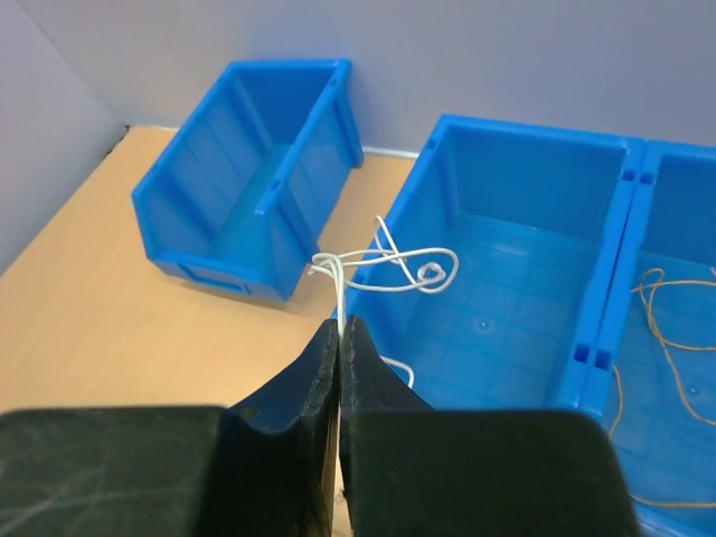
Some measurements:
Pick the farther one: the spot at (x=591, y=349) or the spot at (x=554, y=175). the spot at (x=554, y=175)
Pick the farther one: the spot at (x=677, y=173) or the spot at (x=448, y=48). the spot at (x=448, y=48)
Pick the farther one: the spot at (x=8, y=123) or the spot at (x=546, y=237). the spot at (x=8, y=123)
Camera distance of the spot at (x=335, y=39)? 0.431 m
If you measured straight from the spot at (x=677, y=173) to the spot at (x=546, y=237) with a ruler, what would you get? 0.119 m
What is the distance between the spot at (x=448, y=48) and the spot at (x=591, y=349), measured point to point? 0.289 m
